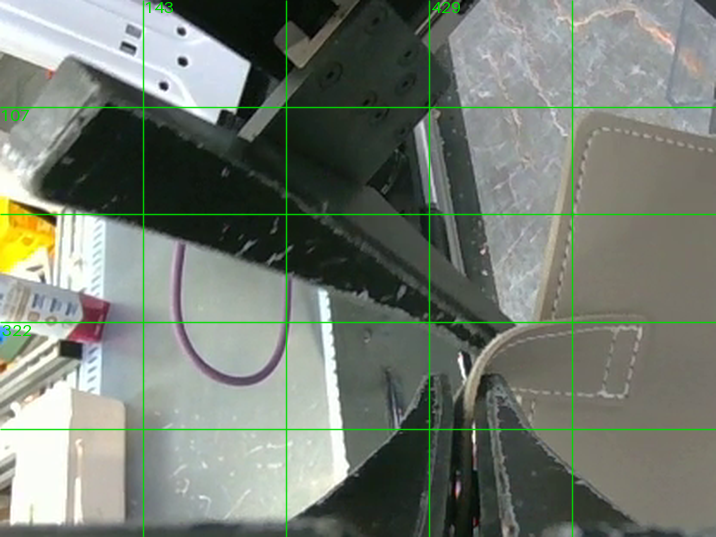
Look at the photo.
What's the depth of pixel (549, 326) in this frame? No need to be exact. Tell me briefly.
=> 6in or so.
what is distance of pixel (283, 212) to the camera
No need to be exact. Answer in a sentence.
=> I'd estimate 6in.
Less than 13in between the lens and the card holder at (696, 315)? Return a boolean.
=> true
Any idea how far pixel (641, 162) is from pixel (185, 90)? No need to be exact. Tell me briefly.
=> Close to 14in.
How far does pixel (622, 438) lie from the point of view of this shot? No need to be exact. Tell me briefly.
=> Depth: 6in.
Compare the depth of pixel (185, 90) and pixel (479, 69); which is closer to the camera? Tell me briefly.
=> Pixel (185, 90), by the look of it.
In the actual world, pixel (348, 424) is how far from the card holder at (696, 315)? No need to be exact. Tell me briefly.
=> Roughly 16in in a straight line.
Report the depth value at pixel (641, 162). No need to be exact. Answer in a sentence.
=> Pixel (641, 162) sits about 6in away.
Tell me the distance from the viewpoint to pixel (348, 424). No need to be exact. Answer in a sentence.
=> It's about 22in away.
